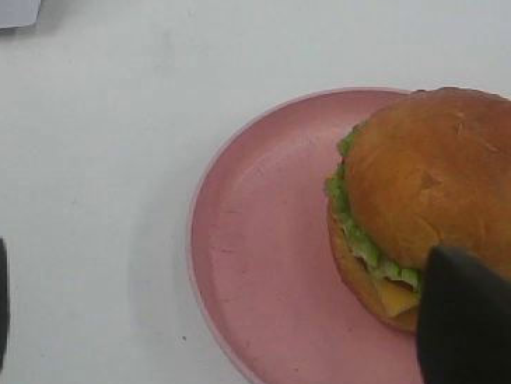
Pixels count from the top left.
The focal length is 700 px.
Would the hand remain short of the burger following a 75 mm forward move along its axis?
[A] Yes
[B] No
[A] Yes

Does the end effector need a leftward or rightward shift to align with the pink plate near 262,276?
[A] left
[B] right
[B] right

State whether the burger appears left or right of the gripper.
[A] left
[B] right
[B] right

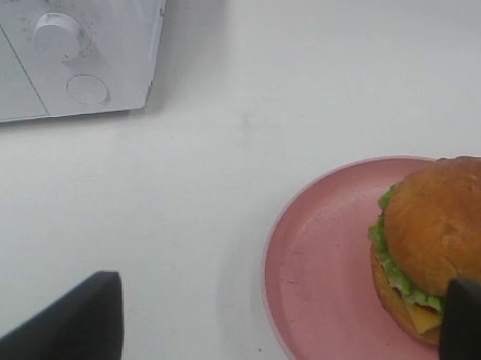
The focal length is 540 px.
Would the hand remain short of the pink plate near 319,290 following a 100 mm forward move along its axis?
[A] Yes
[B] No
[A] Yes

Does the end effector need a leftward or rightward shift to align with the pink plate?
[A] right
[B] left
[A] right

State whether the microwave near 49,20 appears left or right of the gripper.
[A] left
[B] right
[A] left

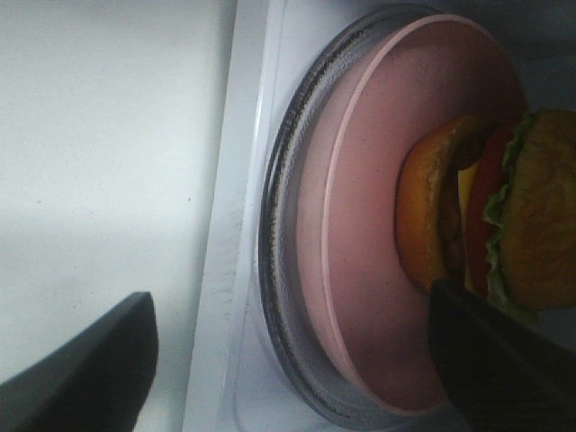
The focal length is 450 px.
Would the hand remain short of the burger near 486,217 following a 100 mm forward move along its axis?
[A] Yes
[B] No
[B] No

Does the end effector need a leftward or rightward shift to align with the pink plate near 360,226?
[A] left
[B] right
[B] right

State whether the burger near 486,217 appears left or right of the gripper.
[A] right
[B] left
[A] right

